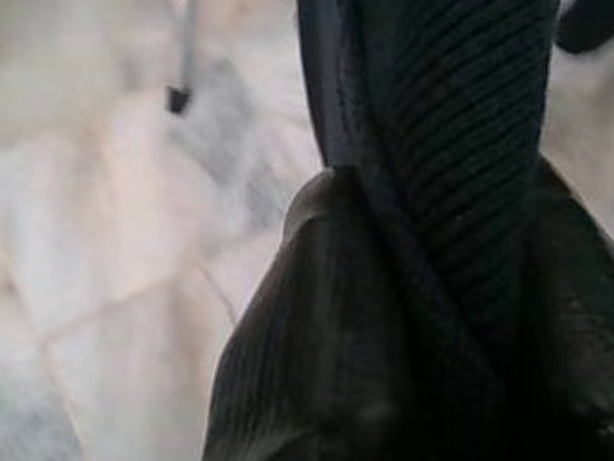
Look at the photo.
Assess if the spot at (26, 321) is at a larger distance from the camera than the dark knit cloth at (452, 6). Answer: Yes.
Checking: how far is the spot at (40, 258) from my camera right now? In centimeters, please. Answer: Roughly 85.6 cm.
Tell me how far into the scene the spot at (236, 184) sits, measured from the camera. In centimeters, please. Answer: It's roughly 88.3 cm from the lens.
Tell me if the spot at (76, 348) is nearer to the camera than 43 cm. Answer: No.
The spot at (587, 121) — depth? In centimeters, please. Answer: It's about 89.7 cm away.
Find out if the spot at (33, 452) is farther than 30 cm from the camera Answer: Yes.
